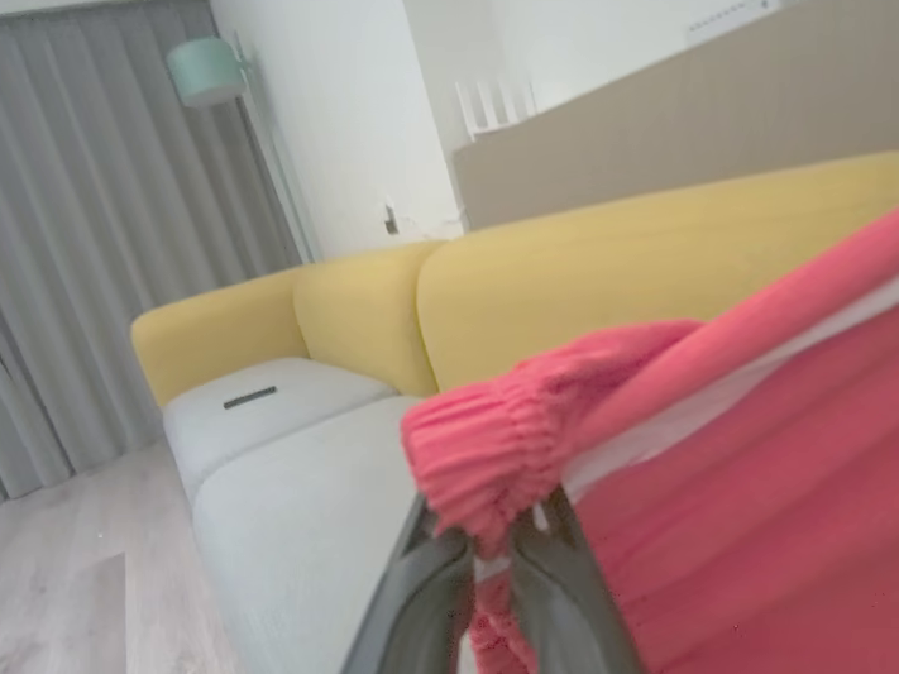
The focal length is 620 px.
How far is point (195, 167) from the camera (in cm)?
312.6
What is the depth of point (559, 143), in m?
1.330
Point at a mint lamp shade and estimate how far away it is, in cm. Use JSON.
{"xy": [205, 68], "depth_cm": 257.5}
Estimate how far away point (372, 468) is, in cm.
103.0
